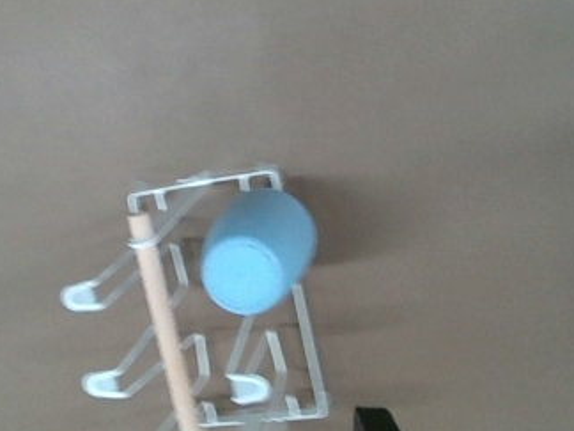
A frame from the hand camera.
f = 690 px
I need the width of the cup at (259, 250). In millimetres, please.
72 millimetres

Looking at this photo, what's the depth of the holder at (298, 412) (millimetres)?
623 millimetres

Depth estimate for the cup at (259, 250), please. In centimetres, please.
43.4 centimetres

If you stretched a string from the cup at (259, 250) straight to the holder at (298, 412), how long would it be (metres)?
0.256 metres

